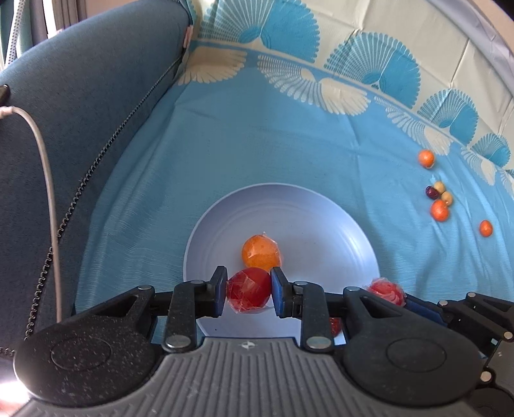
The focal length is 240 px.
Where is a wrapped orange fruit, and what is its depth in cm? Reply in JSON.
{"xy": [261, 252], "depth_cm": 20.7}
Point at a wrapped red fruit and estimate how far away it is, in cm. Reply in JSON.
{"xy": [248, 290], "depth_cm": 13.3}
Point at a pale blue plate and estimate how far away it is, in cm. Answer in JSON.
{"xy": [337, 225], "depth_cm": 25.9}
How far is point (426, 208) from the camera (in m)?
0.33
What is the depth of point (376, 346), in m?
0.05
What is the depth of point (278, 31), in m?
0.40
